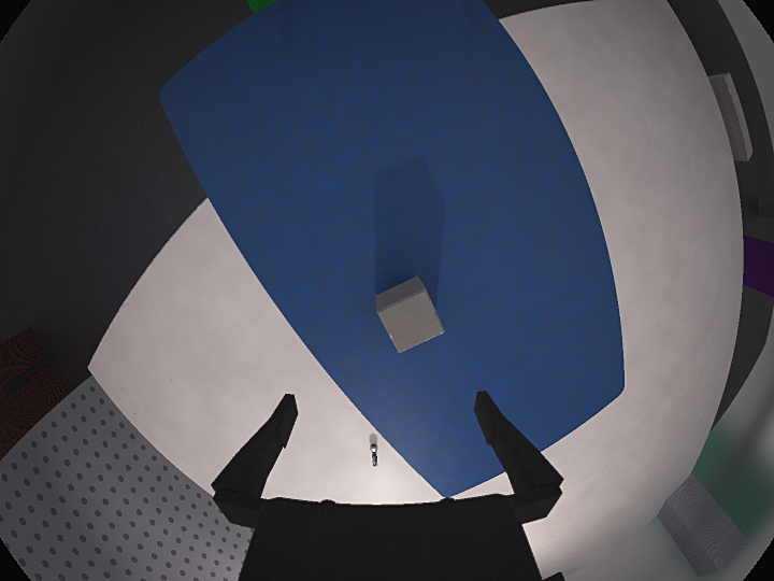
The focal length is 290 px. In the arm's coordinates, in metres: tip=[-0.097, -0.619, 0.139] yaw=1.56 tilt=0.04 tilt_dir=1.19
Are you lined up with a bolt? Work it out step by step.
Bolt: pixel (374, 453)
Where the gripper would land: (380, 338)
Error right in the picture ≈ -0.009 m
Error up in the picture ≈ -0.125 m
Picture right, in the arm's axes = (cos(yaw), sin(yaw)) = (cos(1.56), sin(1.56)) = (0.011, 1.000)
Picture up, in the arm's axes = (-sin(yaw), cos(yaw)) = (-1.000, 0.011)
Move = error right · picture right + error up · picture up = -0.009 · (0.011, 1.000) + (-0.125) · (-1.000, 0.011) = (0.125, -0.010) m
Target = tip + move = (-0.097, -0.619) + (0.125, -0.010) = (0.028, -0.629) m
Length of the move = √(0.125² + (-0.010)²) = 0.125 m
Lined up (within 0.02 m)? 0.125 ≥ 0.02, so no
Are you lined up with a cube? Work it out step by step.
Cube: pixel (409, 314)
Where the gripper would land: (380, 338)
Error right in the picture ≈ 0.017 m
Error up in the picture ≈ 0.031 m
Picture right, in the arm's axes = (cos(yaw), sin(yaw)) = (cos(1.56), sin(1.56)) = (0.011, 1.000)
Picture up, in the arm's axes = (-sin(yaw), cos(yaw)) = (-1.000, 0.011)
Move = error right · picture right + error up · picture up = 0.017 · (0.011, 1.000) + 0.031 · (-1.000, 0.011) = (-0.031, 0.017) m
Target = tip + move = (-0.097, -0.619) + (-0.031, 0.017) = (-0.128, -0.602) m
Length of the move = √((-0.031)² + 0.017²) = 0.035 m
Lined up (within 0.02 m)? 0.035 ≥ 0.02, so no
